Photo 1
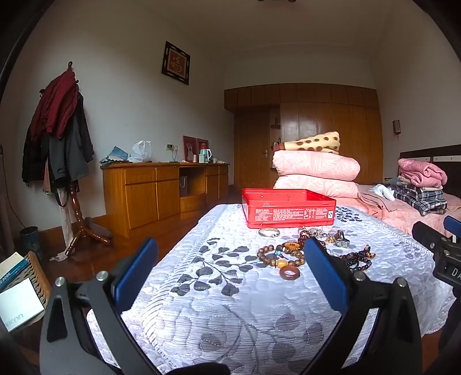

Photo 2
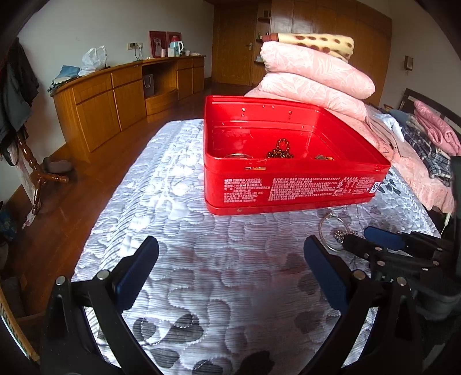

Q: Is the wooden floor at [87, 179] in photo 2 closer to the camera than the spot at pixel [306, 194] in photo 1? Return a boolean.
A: false
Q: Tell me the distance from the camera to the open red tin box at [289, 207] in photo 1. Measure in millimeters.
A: 415 mm
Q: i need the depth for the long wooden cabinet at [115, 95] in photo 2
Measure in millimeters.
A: 1093 mm
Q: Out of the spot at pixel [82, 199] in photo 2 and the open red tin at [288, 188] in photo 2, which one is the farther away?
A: the spot at pixel [82, 199] in photo 2
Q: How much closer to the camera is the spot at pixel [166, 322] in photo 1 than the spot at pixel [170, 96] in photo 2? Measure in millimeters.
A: 1624 mm
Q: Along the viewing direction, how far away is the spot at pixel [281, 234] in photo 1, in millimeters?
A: 385 mm
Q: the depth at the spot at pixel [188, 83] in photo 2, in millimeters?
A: 2103 mm
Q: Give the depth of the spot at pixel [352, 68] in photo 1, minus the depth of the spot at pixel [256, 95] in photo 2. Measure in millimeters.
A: 1850 mm
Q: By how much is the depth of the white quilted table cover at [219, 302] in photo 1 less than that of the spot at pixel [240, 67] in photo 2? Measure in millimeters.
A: 2961 mm
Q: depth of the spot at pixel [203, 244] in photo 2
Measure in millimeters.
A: 155 mm
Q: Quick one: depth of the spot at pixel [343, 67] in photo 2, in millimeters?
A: 613 mm
